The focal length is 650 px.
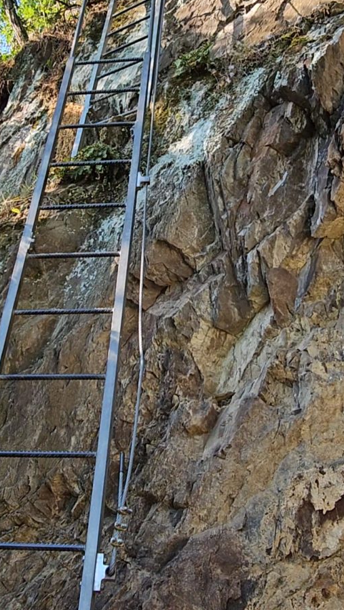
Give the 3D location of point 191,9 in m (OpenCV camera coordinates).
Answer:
(0.18, -2.65, 5.61)

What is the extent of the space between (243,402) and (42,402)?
4.51 feet

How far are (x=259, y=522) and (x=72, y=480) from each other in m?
1.22

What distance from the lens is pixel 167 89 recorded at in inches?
199

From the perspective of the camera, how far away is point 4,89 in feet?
23.6

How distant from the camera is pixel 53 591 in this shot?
10.4 feet

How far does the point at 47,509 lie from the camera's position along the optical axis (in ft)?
11.8

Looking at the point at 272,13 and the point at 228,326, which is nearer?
the point at 228,326

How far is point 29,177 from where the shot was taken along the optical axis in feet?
18.4

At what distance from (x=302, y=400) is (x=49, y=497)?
1.56 m

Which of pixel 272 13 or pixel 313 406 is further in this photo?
pixel 272 13

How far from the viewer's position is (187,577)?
2.75 metres

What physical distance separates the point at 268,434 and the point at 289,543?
462 millimetres

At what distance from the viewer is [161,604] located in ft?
8.95

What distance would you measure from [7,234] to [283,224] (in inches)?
96.3

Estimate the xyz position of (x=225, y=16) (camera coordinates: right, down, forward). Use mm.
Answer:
(451, -2415, 5244)

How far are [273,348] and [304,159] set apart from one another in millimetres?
1178

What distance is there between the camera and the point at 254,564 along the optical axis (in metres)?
2.71

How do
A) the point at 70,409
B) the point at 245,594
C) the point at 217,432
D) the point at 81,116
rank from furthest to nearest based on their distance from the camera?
the point at 81,116 > the point at 70,409 > the point at 217,432 > the point at 245,594

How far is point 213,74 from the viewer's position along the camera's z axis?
15.7ft

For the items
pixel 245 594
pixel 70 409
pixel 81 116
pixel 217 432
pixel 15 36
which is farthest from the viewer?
pixel 15 36

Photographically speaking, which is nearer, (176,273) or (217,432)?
(217,432)

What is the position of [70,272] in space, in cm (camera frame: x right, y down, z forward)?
(-72, -23, 455)
